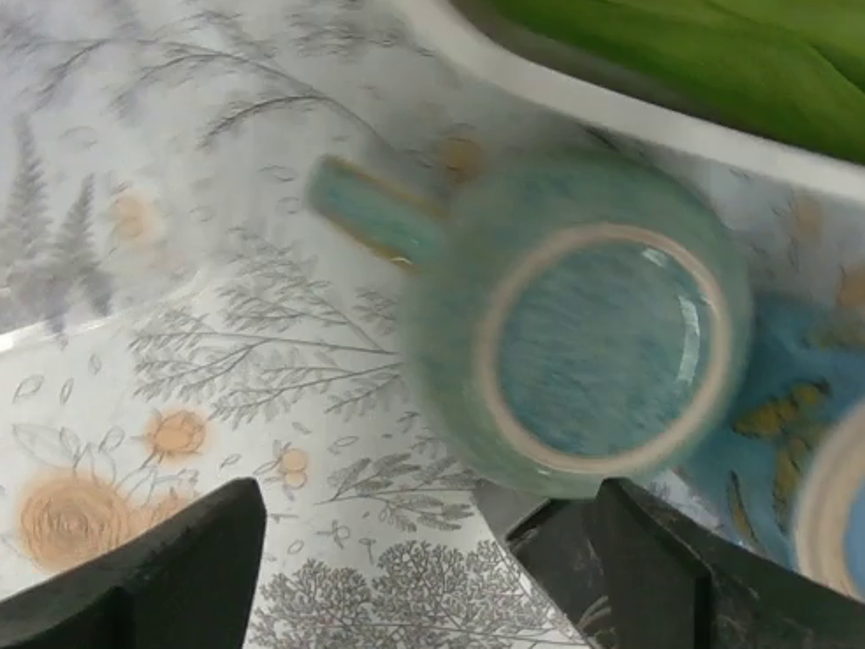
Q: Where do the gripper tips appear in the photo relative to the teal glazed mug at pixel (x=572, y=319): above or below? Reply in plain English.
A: The gripper tips appear below the teal glazed mug at pixel (x=572, y=319) in the photo.
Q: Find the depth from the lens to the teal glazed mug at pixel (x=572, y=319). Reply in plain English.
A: 20.7 centimeters.
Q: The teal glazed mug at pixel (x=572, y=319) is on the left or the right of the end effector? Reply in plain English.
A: From what I can see, right.
